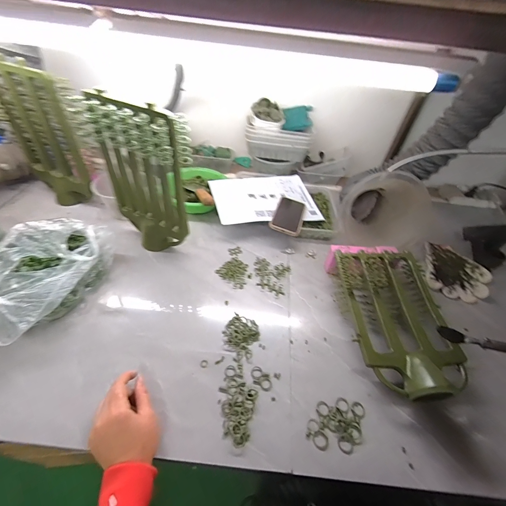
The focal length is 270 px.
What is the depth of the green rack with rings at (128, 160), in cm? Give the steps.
Edges: (95, 89), (162, 251)
Actual size parallel to the image plane ≈ 37.9 cm
Size in pixels = √((162 - 95)² + (251 - 89)²) = 175 px
Depth = focal length · actual size / size in pixels = 270 · 37.9 / 175 = 58.5 cm
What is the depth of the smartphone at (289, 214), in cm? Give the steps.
Edges: (294, 200), (282, 232)
Actual size parallel to the image plane ≈ 9.6 cm
Size in pixels = √((294 - 282)² + (232 - 200)²) = 34 px
Depth = focal length · actual size / size in pixels = 270 · 9.6 / 34 = 76.2 cm
